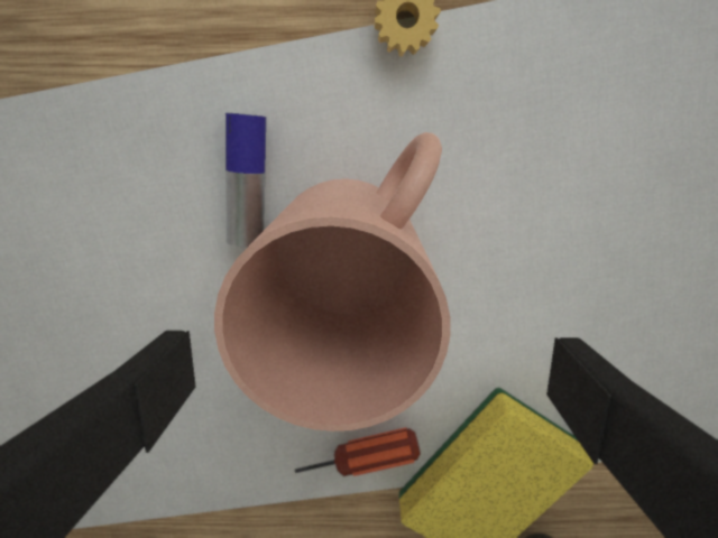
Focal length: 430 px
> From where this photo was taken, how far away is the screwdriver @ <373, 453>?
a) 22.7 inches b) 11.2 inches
b
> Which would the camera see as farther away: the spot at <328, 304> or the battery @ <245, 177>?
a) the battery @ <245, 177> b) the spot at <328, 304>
b
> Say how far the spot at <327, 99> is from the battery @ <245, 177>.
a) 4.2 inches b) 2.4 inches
b
